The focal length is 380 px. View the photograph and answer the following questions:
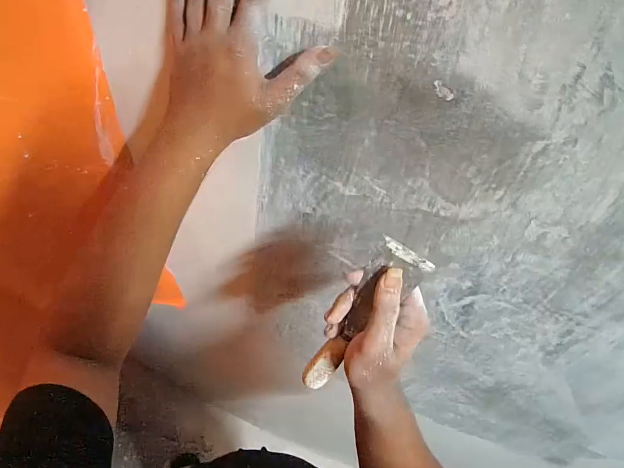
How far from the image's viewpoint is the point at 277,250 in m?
0.477

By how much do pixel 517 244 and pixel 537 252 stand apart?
0.022m

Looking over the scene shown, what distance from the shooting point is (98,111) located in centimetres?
37.2

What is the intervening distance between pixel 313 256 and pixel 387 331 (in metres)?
0.187

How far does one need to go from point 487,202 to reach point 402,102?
0.112 m

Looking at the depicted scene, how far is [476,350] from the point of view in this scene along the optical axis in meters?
0.455

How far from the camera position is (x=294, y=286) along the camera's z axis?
523mm

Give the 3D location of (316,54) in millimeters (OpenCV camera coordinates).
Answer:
(6, -131, 254)

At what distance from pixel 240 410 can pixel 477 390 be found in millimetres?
1117

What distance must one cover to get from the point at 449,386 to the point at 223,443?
1269mm

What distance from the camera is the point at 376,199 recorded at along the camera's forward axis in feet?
1.154

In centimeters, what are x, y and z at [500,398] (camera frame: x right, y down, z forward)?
(31.1, 25.0, 51.0)

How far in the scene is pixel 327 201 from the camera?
1.240 ft

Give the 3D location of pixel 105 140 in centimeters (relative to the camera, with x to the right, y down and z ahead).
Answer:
(-24.8, -12.2, 40.5)

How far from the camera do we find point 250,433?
4.861 ft

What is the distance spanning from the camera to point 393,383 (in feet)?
1.001

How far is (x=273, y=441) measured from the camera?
4.835 feet

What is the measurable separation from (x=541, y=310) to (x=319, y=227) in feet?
0.877
